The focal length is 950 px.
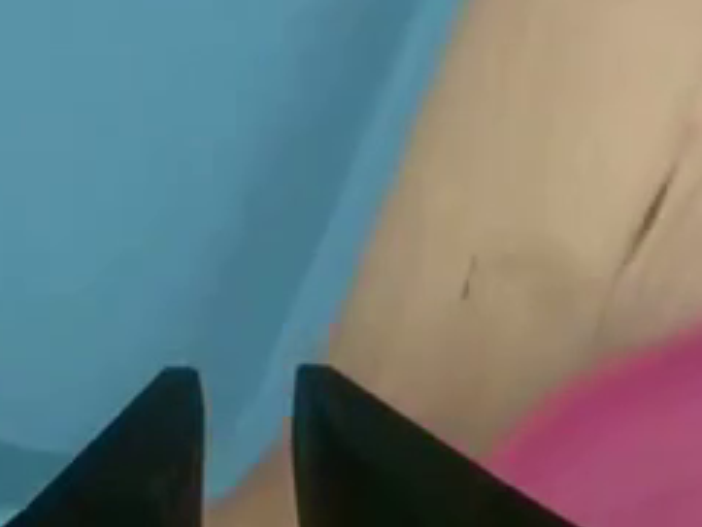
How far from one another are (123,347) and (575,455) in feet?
0.39

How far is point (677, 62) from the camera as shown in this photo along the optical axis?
28.4 cm

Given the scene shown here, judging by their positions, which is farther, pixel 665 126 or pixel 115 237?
pixel 665 126

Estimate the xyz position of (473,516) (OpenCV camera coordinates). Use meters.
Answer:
(0.009, 0.019, 0.074)

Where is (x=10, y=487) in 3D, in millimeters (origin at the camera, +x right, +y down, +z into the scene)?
(-86, 57, 227)

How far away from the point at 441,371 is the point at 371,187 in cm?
5.2

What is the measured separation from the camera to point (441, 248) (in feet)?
0.87

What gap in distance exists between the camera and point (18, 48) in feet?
0.83

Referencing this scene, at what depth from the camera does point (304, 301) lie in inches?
9.69

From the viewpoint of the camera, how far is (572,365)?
266 mm

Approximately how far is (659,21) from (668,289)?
0.248 ft

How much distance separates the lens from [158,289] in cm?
25.1

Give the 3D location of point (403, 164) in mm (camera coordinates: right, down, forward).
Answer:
(13, -27, 267)

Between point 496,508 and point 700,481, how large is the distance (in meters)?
0.21

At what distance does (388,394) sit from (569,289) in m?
0.06

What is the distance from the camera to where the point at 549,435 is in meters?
0.25

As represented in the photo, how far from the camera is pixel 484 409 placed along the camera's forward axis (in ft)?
0.85

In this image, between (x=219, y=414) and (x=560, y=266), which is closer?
(x=219, y=414)

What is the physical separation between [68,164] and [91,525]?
0.659ft

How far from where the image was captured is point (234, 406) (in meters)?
0.24
